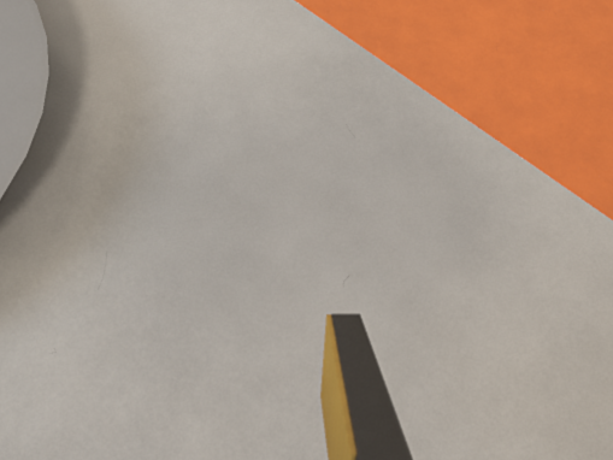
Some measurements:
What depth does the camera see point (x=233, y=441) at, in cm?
It's roughly 16.2 cm from the lens.
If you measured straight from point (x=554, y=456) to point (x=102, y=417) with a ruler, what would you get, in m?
Just about 0.151 m.
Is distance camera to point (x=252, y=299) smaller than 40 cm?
Yes.
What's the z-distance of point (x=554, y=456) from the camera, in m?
Roughly 0.167 m from the viewpoint.
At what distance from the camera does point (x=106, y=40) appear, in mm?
I'd estimate 222 mm.
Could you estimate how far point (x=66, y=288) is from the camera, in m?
The camera is 0.177 m from point (x=66, y=288).
